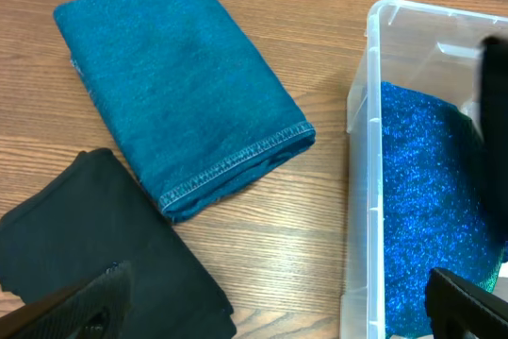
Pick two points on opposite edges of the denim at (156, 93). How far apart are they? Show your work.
Actual size ≈ 18.8 cm
Edge pixels: (107, 123), (247, 39)
Size in pixels = √((247 - 107)² + (123 - 39)²) = 163 px
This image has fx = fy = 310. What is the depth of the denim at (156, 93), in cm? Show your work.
Distance from the camera = focal length × actual size / size in pixels = 310 × 18.8 / 163 = 35.8 cm
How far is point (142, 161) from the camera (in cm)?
31.7
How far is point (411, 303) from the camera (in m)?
0.29
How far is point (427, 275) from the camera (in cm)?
30.4
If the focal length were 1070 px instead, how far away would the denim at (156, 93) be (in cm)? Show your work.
Distance from the camera = focal length × actual size / size in pixels = 1070 × 18.8 / 163 = 123.4 cm
